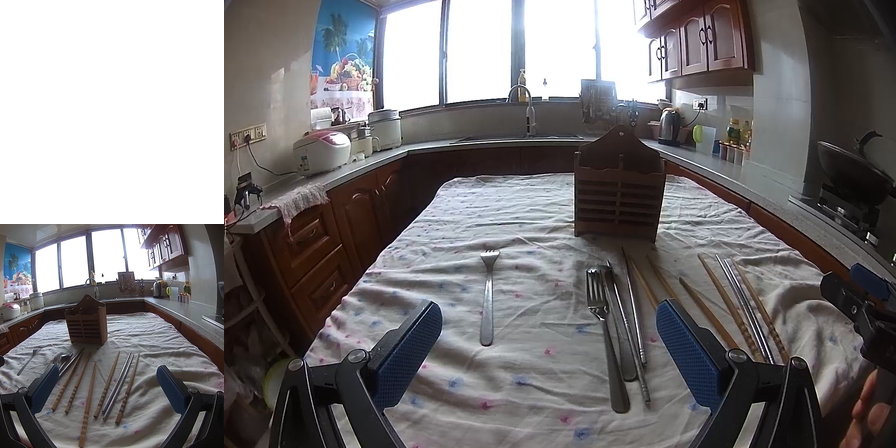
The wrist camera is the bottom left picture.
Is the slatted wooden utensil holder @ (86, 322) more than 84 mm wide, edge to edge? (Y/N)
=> Y
